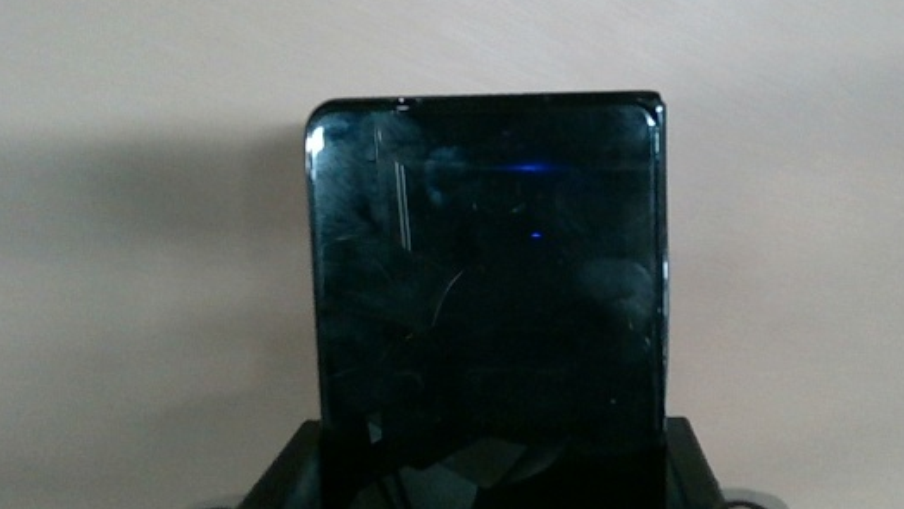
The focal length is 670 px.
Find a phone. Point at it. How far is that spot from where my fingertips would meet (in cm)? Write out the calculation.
Where the fingertips would meet: pixel (498, 441), depth ~ 16.4 cm
Phone: pixel (490, 259), depth ~ 13.7 cm
Ahead = object depth - fingertip depth = 13.7 - 16.4 = -2.7 cm
Right of the fingertips ~ 0.0 cm
Down from the fingertips ~ -4.8 cm
Straight-line distance = sqrt(ahead**2 + right**2 + down**2) = sqrt((-2.7)**2 + 0.0**2 + (-4.8)**2) = 5.5 cm
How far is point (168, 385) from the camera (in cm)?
17.7
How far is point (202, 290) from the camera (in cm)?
17.5
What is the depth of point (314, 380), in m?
0.18
